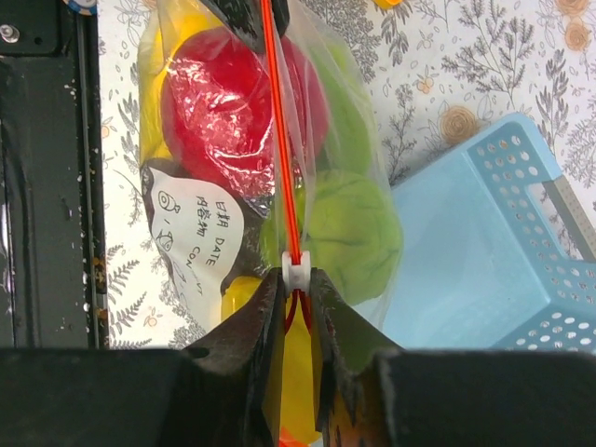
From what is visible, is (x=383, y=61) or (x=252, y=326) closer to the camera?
(x=252, y=326)

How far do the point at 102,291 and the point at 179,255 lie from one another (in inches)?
9.11

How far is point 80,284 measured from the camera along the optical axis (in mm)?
355

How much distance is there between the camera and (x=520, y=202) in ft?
1.209

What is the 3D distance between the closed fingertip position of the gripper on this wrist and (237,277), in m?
0.027

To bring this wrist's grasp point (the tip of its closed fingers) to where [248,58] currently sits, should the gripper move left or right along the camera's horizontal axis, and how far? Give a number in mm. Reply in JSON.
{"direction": "left", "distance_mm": 19}

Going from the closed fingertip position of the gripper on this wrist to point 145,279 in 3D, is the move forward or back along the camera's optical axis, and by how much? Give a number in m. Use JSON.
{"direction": "forward", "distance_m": 0.213}

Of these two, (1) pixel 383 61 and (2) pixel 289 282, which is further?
(1) pixel 383 61

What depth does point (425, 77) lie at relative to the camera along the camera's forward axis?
1.281 ft

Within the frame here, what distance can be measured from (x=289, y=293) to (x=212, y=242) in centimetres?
4.9

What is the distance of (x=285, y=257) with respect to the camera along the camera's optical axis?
13.2 cm

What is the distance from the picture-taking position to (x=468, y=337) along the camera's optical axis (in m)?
0.402

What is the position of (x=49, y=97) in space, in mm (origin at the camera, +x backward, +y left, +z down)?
(-348, 215, -109)

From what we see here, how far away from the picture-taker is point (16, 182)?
34.5 centimetres

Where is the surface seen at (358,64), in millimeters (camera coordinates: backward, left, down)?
(-382, -58, -150)

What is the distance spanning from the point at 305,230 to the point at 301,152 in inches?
1.15

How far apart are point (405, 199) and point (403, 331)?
12.9cm

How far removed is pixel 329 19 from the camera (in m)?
0.377

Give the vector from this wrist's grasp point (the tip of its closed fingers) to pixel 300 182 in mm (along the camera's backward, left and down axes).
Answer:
(2, -1, -35)

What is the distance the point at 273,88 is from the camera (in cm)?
13.2

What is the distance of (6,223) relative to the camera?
0.343 meters

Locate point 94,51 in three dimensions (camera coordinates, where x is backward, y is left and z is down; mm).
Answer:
(-355, 180, -152)

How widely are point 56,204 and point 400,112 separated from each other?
1.067ft

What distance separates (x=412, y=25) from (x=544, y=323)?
31.8cm

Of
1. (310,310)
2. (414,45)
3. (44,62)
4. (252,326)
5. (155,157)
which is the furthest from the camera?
(414,45)

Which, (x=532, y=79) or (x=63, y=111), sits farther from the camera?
(x=532, y=79)

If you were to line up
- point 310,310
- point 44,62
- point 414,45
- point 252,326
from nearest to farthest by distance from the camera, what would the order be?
point 252,326, point 310,310, point 44,62, point 414,45
